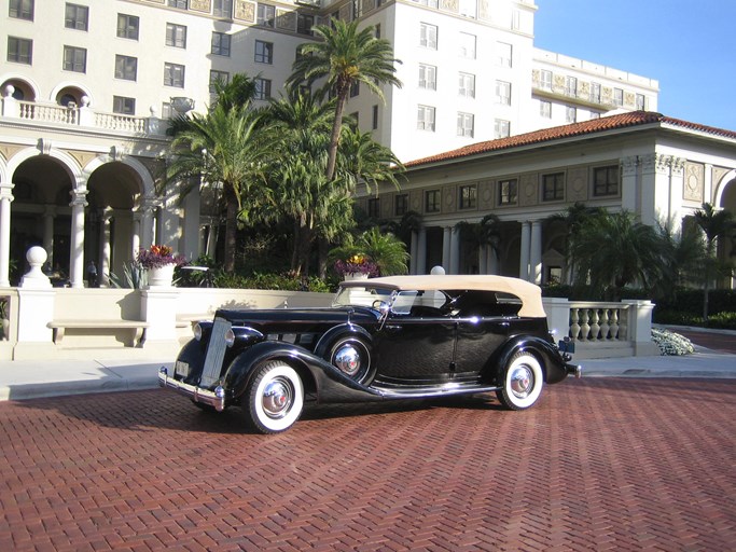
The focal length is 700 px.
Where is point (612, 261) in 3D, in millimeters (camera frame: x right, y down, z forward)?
(7192, -428, 20594)

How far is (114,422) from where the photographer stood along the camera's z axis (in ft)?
25.9

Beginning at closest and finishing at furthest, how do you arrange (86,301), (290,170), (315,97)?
(86,301)
(290,170)
(315,97)

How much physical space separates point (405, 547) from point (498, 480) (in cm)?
179

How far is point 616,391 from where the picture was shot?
37.2ft

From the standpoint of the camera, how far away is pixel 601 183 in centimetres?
3394

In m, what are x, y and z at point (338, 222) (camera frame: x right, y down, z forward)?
(-1.21, -2.21, 29.05)

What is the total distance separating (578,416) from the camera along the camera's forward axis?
9.03m

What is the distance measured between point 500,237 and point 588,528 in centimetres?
3629

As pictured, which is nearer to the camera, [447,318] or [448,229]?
[447,318]

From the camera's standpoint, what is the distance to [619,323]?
16250mm

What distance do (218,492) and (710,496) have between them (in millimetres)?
3988

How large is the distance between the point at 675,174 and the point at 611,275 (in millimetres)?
13887

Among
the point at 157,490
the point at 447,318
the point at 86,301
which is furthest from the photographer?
the point at 86,301

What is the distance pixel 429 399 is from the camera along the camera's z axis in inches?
361

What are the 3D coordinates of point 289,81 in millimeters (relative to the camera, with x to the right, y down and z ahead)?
(-3913, -9676, 34844)

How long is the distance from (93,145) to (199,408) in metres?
24.7

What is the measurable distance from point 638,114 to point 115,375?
1197 inches

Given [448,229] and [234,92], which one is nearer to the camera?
[234,92]

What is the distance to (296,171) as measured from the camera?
27938 mm

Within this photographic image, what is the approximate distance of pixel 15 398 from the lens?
9.35 m

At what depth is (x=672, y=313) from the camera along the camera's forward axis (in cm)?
3103
